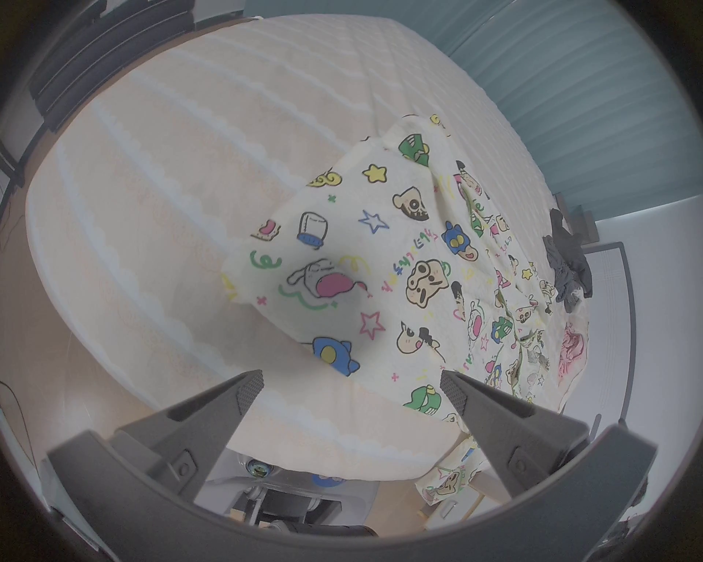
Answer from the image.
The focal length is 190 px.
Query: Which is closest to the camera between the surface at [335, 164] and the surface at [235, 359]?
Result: The surface at [235, 359]
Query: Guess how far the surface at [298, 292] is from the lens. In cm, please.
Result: 13.4 cm
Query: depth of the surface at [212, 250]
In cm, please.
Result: 12.4 cm
